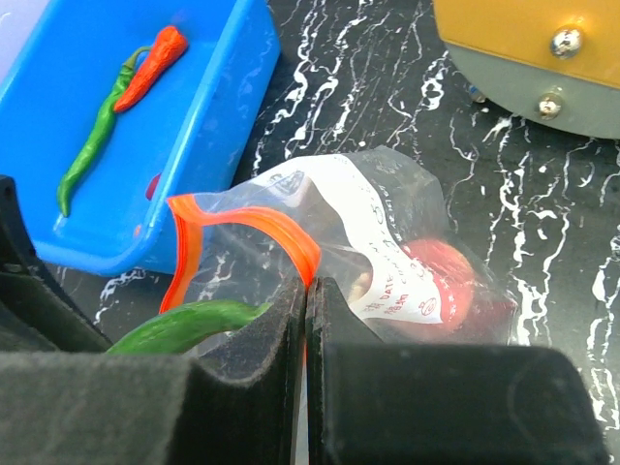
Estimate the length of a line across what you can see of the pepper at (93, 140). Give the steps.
Physical span: about 26.6 cm
Opposite edges: (59, 207), (143, 46)
Span in the image = sqrt((143 - 59)^2 + (207 - 46)^2) = 182 px
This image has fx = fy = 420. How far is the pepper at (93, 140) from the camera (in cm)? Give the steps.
Depth = focal length * physical span / span in the image = 420 * 26.6 / 182 = 61.4 cm
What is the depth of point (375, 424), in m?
0.031
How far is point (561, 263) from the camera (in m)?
0.371
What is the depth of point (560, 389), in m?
0.032
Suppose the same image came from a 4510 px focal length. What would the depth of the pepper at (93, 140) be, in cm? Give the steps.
Depth = focal length * physical span / span in the image = 4510 * 26.6 / 182 = 659.2 cm
